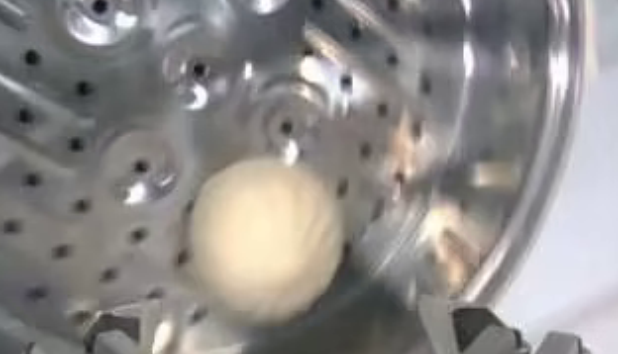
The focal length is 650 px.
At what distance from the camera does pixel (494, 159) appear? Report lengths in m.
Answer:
approx. 0.314m
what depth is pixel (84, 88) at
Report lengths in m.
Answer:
approx. 0.281m
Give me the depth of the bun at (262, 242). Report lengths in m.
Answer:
approx. 0.281m
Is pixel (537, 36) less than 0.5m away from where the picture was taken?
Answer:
yes
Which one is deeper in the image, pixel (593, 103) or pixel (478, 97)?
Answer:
pixel (593, 103)
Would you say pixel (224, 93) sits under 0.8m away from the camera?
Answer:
yes
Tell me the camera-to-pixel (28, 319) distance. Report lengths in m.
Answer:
approx. 0.289m
